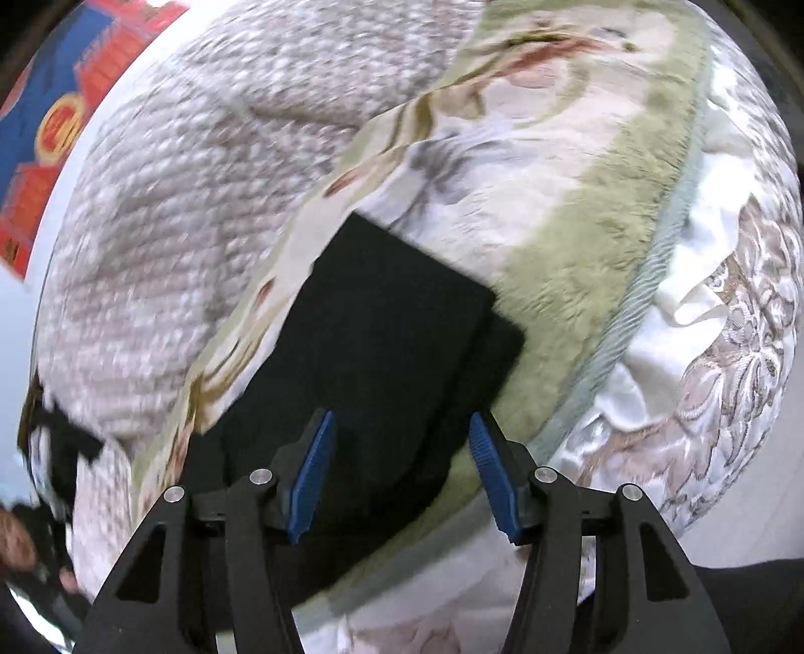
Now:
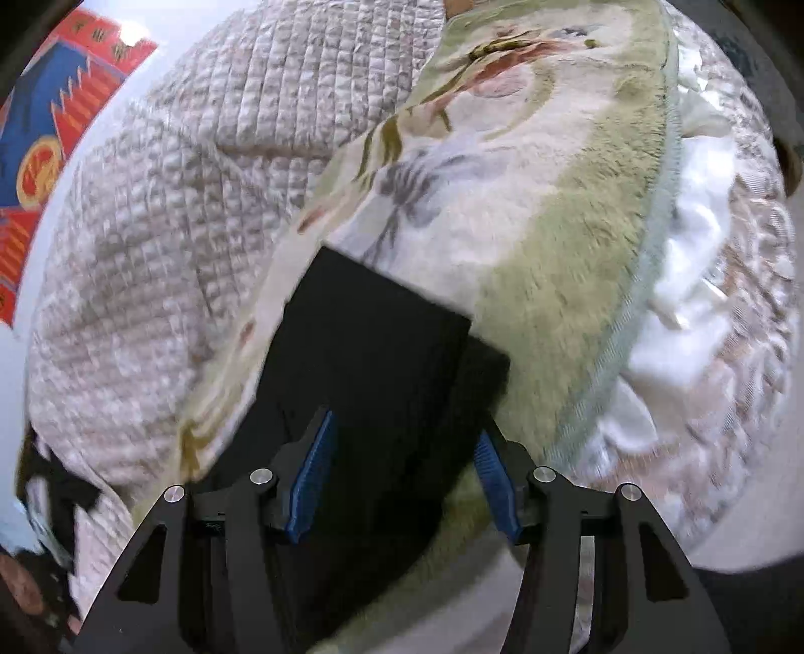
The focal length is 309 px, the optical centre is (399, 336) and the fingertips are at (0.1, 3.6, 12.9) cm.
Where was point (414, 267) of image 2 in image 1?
[440, 240]
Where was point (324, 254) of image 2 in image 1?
[353, 220]
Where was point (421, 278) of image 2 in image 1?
[447, 250]
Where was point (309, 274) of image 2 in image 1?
[340, 236]
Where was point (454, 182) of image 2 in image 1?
[484, 166]
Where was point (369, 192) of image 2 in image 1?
[399, 165]
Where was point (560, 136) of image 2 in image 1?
[588, 134]
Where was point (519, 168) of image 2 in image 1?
[547, 160]
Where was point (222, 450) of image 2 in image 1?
[233, 402]
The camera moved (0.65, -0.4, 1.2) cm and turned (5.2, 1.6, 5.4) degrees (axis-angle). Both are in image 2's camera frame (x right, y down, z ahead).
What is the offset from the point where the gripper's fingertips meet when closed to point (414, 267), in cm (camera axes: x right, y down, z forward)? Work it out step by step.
In image 1: (440, 240)
Lens distortion: small
With the camera's turn undone = (440, 240) rotated by (-5.2, -1.6, -5.4) degrees = (423, 267)
Parallax in x = 423 - 414 = 9 px, too small to triangulate
Depth ≈ 16.4 cm
Right of the camera = (x - centre x) * depth / focal length = (414 - 399) * 16.4 / 309 = 0.8 cm
Down from the camera = (y - centre y) * depth / focal length = (267 - 336) * 16.4 / 309 = -3.7 cm
From the fingertips = (right, down, depth) - fingertips = (0.8, -3.7, 16.4) - (0.1, 3.6, 12.9) = (0.7, -7.3, 3.5) cm
Between the fingers? no
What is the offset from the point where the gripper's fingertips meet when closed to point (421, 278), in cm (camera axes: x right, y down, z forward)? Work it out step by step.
In image 1: (447, 250)
Lens distortion: small
With the camera's turn undone = (447, 250) rotated by (-5.2, -1.6, -5.4) degrees = (430, 276)
Parallax in x = 430 - 421 = 9 px, too small to triangulate
Depth ≈ 15.4 cm
Right of the camera = (x - centre x) * depth / focal length = (421 - 399) * 15.4 / 309 = 1.1 cm
Down from the camera = (y - centre y) * depth / focal length = (278 - 336) * 15.4 / 309 = -2.9 cm
From the fingertips = (right, down, depth) - fingertips = (1.1, -2.9, 15.4) - (0.1, 3.6, 12.9) = (1.0, -6.5, 2.5) cm
Between the fingers? no
